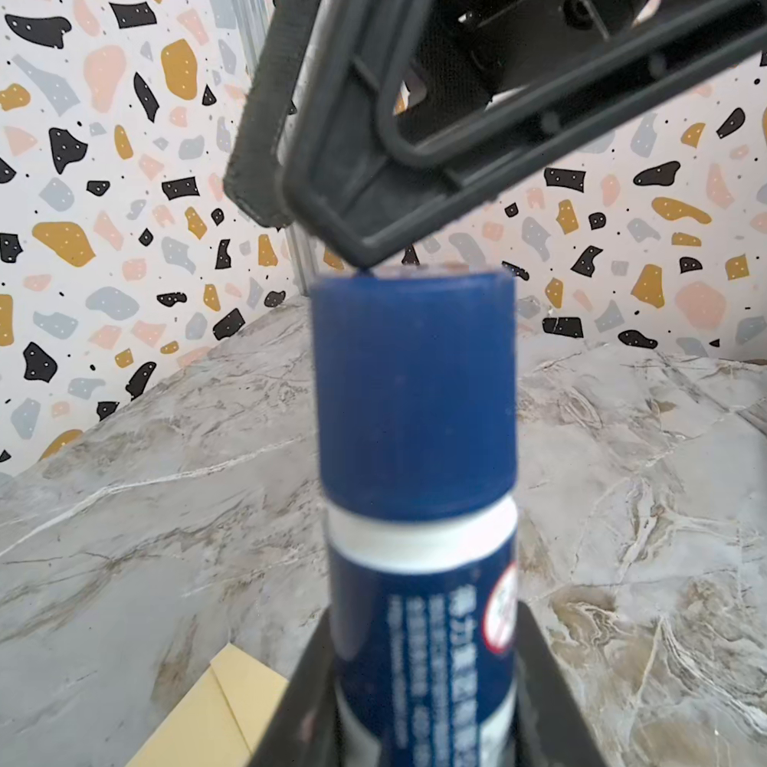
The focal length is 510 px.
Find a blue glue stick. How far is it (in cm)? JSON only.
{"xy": [411, 331], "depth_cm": 5.3}
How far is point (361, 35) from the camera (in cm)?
6.0
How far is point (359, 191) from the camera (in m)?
0.066
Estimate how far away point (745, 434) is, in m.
0.479
